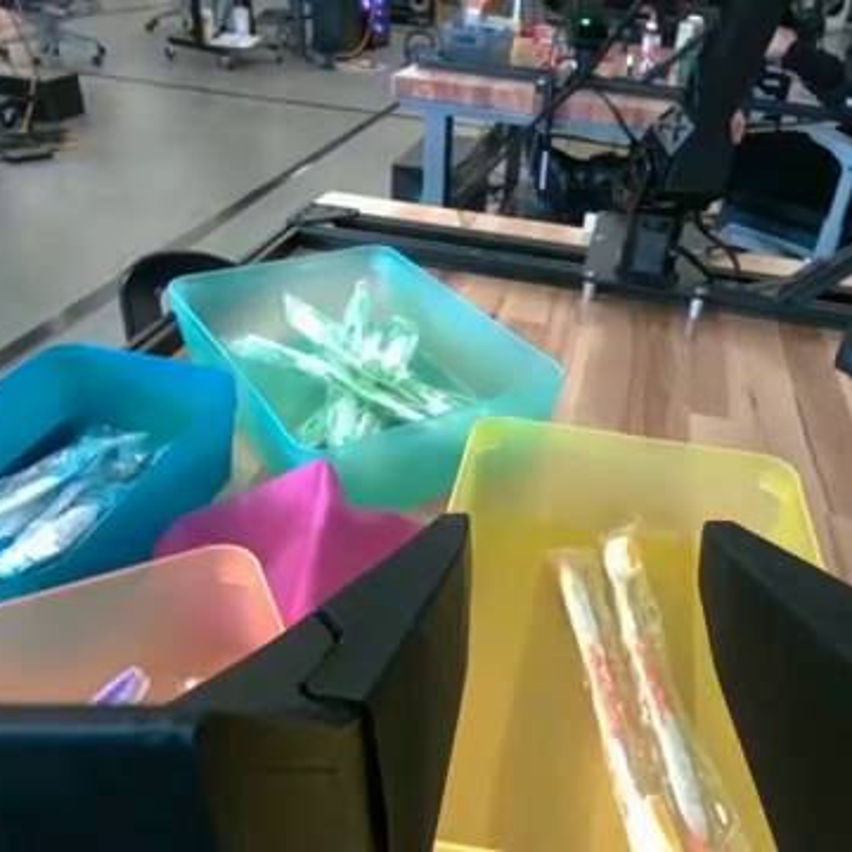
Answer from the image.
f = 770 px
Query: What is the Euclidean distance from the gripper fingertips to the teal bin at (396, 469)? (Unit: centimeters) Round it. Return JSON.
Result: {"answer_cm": 35}
